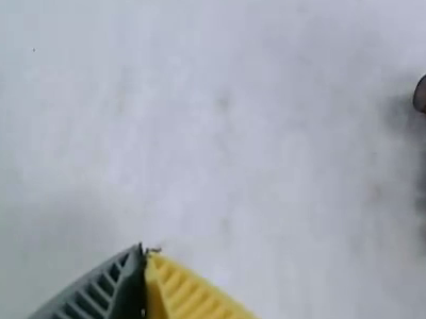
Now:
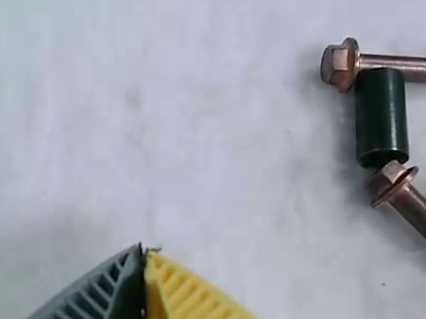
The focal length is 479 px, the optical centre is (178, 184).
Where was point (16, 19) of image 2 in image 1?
[117, 13]
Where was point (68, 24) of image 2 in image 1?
[166, 24]
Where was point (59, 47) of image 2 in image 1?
[155, 44]
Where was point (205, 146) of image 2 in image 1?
[286, 157]
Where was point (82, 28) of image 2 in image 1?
[179, 28]
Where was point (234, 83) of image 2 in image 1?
[323, 99]
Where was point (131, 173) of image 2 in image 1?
[211, 174]
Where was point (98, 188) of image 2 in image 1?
[178, 184]
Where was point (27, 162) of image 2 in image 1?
[113, 149]
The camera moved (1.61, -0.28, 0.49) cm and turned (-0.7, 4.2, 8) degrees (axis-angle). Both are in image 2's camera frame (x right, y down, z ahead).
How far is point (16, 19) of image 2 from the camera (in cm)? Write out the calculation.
Same point in image 1: (117, 13)
Lens distortion: small
Corrected for the turn = (117, 13) rotated by (0.7, -4.2, -8) degrees = (56, 17)
Shift in x = 56 - 16 = 40 px
Pixels from centre = 56 - 178 = -122 px
Depth = (focal length · move right - pixels from centre · move ahead) / shift = (479 · 1.61 - (-122) · 0.49) / 40 = (771.19 - (-59.78)) / 40 = 830.97 / 40 = 20.8 cm
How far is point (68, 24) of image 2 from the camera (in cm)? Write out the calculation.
Same point in image 1: (166, 24)
Lens distortion: small
Corrected for the turn = (166, 24) rotated by (0.7, -4.2, -8) degrees = (108, 22)
Shift in x = 108 - 68 = 40 px
Pixels from centre = 108 - 178 = -70 px
Depth = (focal length · move right - pixels from centre · move ahead) / shift = (479 · 1.61 - (-70) · 0.49) / 40 = (771.19 - (-34.3)) / 40 = 805.49 / 40 = 20.1 cm
